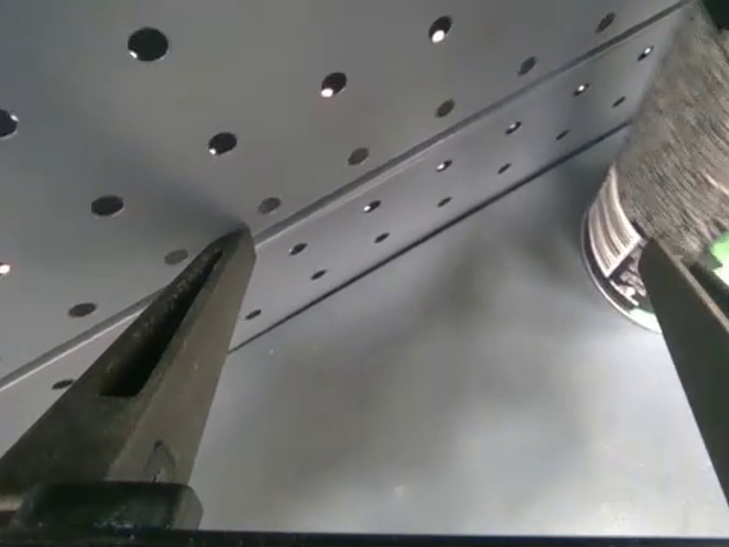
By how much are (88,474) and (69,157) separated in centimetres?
5.0

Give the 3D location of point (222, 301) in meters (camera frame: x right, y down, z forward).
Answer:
(-0.031, 0.006, 0.111)

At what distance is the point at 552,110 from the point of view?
144mm

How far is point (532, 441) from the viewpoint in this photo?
152mm

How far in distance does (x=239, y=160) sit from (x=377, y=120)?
32mm

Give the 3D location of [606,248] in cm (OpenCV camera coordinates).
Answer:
(7.8, -0.8, 15.4)

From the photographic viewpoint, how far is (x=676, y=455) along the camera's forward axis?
145 mm

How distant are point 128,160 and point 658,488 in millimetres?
164

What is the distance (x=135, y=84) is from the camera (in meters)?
0.079

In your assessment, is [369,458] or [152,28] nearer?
[152,28]

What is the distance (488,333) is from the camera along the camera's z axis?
6.50 inches

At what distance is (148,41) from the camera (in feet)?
0.244

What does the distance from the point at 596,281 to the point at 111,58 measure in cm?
15.0

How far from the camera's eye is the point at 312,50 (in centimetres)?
8.9

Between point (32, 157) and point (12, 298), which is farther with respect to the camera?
point (12, 298)

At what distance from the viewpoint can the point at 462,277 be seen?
172 mm

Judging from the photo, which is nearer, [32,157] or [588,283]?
[32,157]
